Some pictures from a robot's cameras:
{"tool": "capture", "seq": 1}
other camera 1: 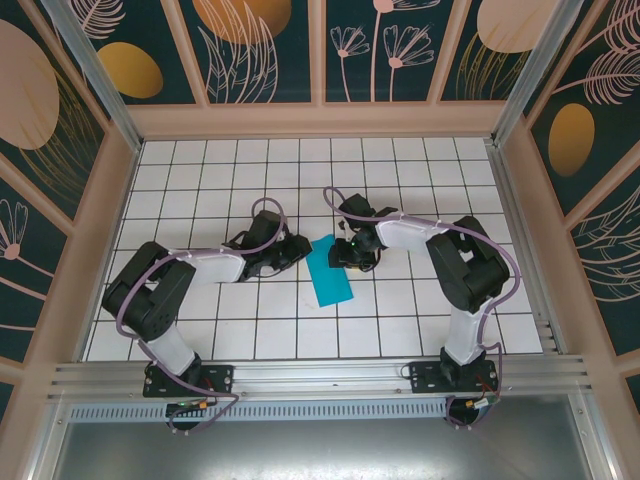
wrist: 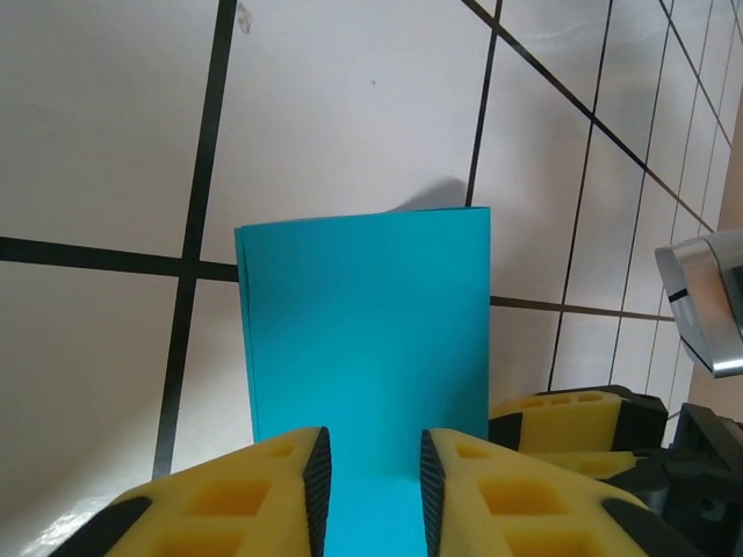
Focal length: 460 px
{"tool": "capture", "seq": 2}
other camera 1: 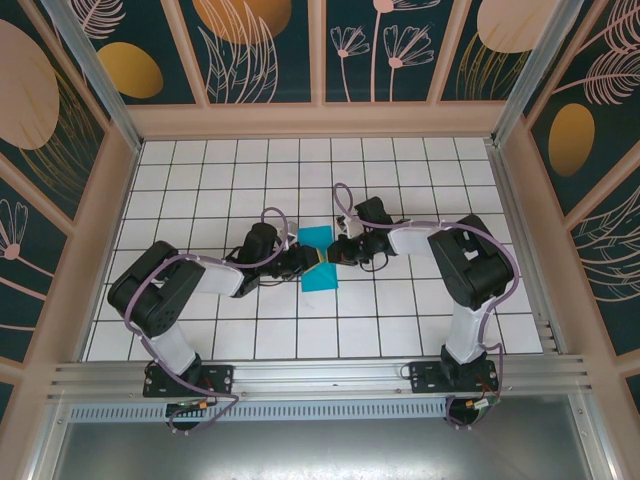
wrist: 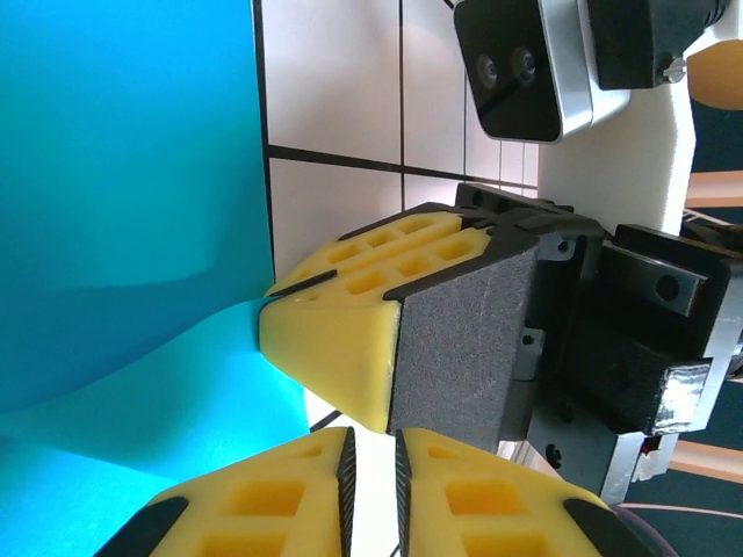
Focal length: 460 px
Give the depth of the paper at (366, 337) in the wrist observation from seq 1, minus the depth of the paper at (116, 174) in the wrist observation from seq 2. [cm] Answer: 4cm
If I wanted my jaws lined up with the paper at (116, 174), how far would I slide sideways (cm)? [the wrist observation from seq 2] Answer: 6cm left
